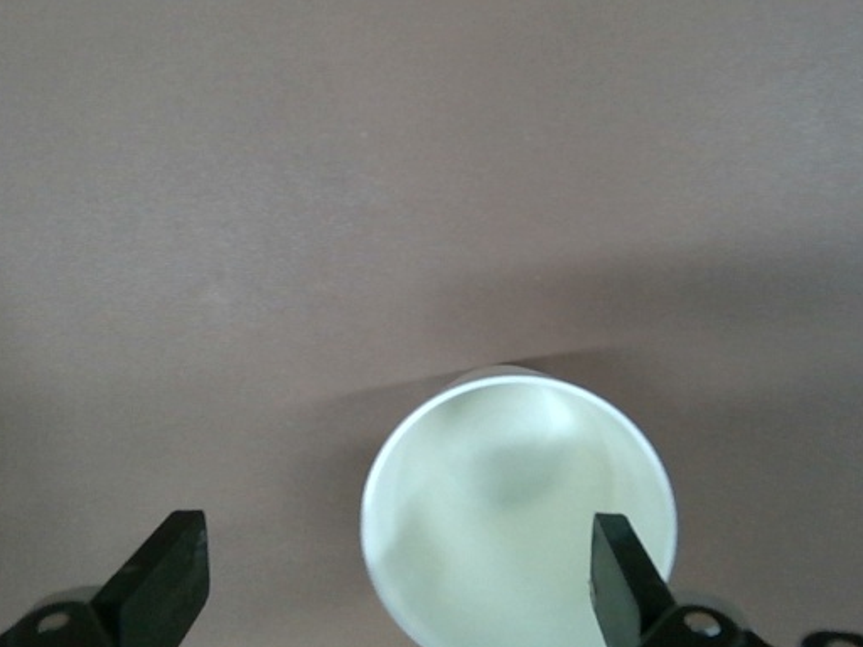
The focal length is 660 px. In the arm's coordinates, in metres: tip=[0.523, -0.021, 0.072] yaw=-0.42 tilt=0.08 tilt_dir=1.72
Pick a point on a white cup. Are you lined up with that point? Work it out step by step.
White cup: pixel (455, 572)
Going straight down, the gripper lands at: (411, 504)
Gap right in the picture: about 0.013 m
Gap up in the picture: about -0.020 m
Picture right, in the arm's axes = (cos(yaw), sin(yaw)) = (cos(-0.42), sin(-0.42)) = (0.913, -0.408)
Picture up, in the arm's axes = (-sin(yaw), cos(yaw)) = (0.408, 0.913)
Move = gap right * picture right + gap up * picture up = 0.013 * (0.913, -0.408) + (-0.020) * (0.408, 0.913) = (0.004, -0.024) m
New position = tip + move = (0.523, -0.021) + (0.004, -0.024) = (0.527, -0.045) m
Length of the move = sqrt(0.004^2 + (-0.024)^2) = 0.024 m
Lined up (within 0.02 m)? 0.024 >= 0.02, so no
